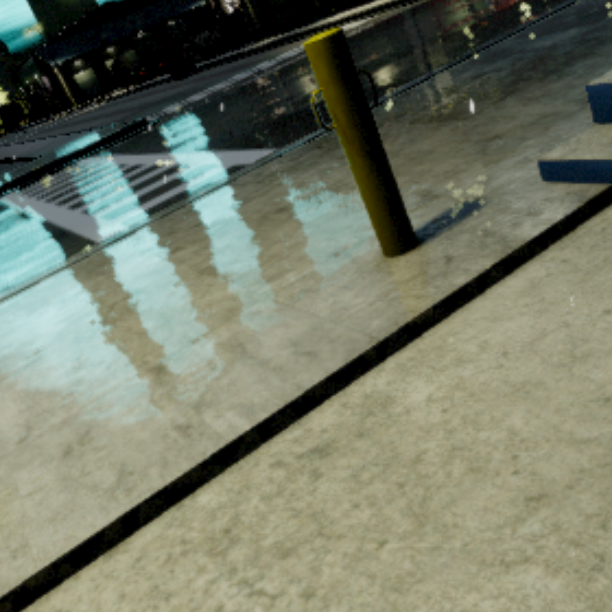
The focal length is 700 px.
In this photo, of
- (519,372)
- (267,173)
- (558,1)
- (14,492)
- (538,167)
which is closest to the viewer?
(519,372)

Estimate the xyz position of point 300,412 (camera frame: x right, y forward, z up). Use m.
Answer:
(-0.01, 3.02, -0.47)

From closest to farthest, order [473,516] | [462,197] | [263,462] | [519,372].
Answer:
[473,516], [519,372], [263,462], [462,197]

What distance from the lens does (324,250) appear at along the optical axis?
460 cm

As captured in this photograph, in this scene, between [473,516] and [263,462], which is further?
[263,462]

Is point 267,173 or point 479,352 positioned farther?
point 267,173

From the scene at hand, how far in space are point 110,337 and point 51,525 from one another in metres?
2.03

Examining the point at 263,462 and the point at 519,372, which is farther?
the point at 263,462

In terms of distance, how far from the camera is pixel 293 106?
45.8 feet

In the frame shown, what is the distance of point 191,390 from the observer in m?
3.50

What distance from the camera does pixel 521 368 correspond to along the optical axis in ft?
8.77

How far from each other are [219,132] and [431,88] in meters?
7.40

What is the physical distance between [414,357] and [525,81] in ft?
14.9

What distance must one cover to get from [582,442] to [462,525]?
49 cm

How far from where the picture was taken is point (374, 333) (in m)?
3.23

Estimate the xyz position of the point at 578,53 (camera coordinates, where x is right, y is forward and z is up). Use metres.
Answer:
(2.67, 6.83, 2.43)

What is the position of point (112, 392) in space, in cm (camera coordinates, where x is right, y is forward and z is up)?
(-104, 390, -49)

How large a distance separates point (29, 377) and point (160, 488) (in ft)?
7.51

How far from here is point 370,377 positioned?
3.10 m

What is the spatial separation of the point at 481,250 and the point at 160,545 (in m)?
2.11

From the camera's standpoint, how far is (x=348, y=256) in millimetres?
4308

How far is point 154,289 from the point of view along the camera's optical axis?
5383mm

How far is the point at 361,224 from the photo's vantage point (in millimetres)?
4782
